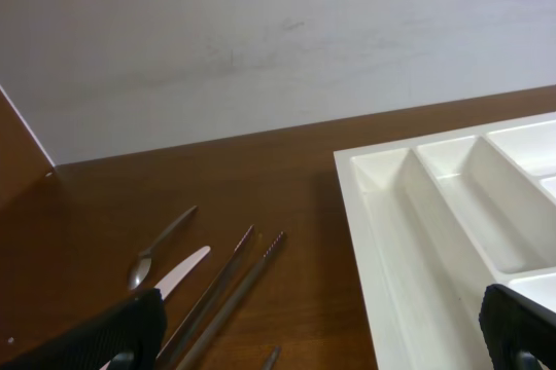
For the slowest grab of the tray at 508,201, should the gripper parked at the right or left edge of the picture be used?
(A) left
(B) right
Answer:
A
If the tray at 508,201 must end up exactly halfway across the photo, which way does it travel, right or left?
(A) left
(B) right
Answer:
A
